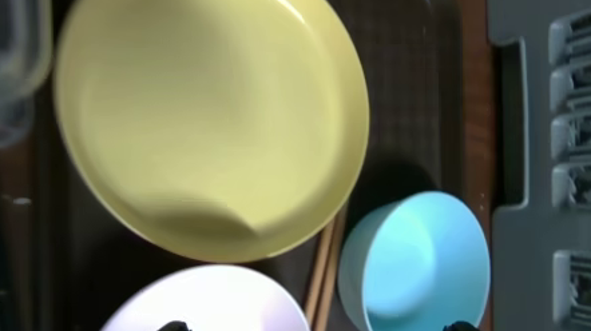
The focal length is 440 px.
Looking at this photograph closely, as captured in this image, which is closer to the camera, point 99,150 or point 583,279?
point 99,150

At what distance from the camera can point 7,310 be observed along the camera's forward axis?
21.4 cm

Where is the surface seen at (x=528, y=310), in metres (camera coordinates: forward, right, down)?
(0.361, 0.204, 0.127)

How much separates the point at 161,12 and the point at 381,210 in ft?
0.610

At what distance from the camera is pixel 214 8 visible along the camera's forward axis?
0.265 meters

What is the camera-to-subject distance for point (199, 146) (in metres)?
0.263

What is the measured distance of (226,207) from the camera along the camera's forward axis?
26.8cm

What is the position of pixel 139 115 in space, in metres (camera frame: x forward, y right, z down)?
(0.247, -0.086, -0.028)

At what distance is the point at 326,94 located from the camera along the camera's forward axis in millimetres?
299

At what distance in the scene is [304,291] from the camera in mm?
293

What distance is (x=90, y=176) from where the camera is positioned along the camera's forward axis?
0.720ft

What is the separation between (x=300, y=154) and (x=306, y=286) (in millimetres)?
90

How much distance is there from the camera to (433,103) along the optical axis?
0.361 metres

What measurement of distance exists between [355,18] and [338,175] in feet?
0.396

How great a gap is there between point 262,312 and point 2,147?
6.35 inches

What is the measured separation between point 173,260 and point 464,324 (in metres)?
0.200

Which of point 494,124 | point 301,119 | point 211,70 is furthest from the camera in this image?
point 494,124

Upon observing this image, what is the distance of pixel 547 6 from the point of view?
0.358 m

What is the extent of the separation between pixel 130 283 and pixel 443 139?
26.4 centimetres

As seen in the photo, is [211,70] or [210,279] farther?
[211,70]

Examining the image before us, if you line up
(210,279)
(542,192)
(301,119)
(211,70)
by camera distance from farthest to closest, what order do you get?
(542,192)
(301,119)
(211,70)
(210,279)

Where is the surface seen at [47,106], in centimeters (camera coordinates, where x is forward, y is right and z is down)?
(22.7, -12.5, -3.0)

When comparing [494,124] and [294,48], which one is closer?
[294,48]
